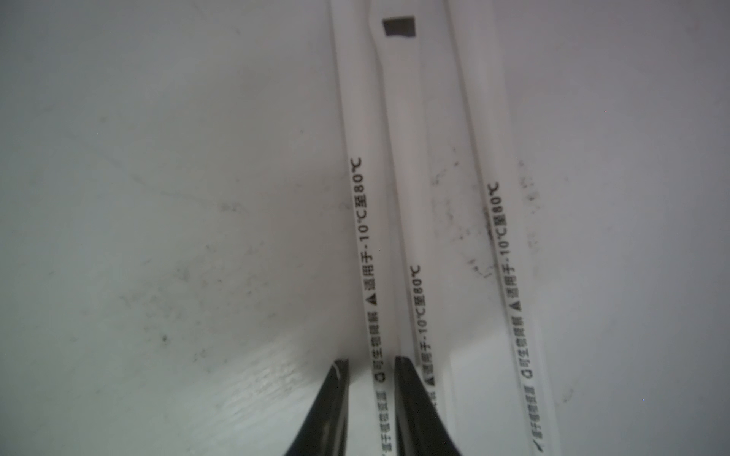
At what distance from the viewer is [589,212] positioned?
0.295 ft

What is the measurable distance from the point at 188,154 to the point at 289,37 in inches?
1.65

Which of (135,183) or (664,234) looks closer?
(135,183)

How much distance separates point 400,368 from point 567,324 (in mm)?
68

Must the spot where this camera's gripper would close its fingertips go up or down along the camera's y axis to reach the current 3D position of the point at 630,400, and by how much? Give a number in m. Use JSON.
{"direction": "down", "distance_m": 0.020}

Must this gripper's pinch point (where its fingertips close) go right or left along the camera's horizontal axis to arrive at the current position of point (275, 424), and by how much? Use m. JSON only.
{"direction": "left", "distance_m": 0.034}

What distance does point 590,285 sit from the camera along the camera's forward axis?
9.6cm

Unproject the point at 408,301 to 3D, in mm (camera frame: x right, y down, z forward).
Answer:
(16, 25, 90)

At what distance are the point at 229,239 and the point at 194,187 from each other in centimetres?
1.7

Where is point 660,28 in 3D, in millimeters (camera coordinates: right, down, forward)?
(93, -58, 80)

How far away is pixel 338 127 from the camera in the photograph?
0.250 feet

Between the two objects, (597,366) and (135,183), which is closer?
(135,183)

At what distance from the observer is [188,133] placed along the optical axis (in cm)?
7.2

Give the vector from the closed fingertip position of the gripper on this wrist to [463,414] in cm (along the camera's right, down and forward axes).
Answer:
(3.9, 1.9, 0.7)

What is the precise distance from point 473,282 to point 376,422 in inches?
2.48

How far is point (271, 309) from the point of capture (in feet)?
0.280

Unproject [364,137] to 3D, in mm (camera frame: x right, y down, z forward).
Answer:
(0, -25, 77)

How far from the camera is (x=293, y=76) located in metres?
0.072

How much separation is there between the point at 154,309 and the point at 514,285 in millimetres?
122

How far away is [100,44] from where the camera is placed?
66 mm

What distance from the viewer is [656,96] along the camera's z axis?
0.084 meters

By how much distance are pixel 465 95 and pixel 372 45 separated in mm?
31

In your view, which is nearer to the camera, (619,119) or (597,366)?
(619,119)

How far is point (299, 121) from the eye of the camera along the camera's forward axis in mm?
75

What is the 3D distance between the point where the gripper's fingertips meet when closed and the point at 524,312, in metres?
0.062
